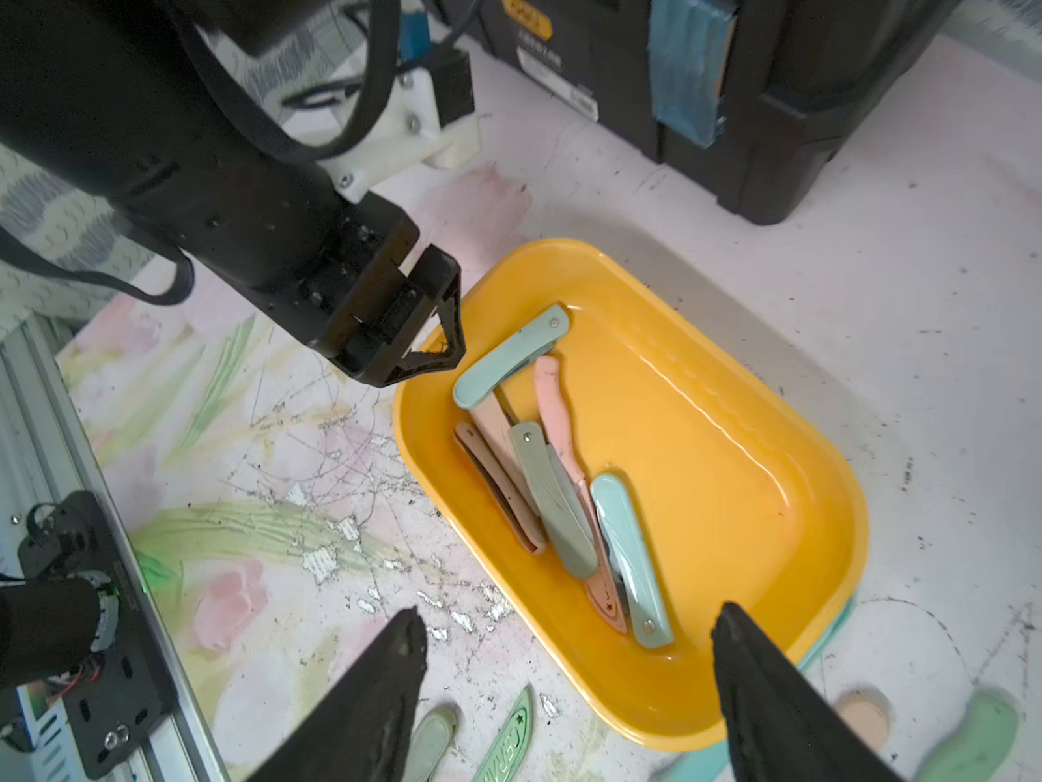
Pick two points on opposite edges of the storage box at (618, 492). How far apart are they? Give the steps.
Real span ~ 16.2 cm
Edge pixels: (511, 602), (743, 366)
Apparent span = sqrt((743 - 511)**2 + (602 - 366)**2) = 331 px
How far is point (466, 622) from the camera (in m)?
0.289
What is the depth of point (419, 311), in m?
0.200
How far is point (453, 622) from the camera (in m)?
0.291
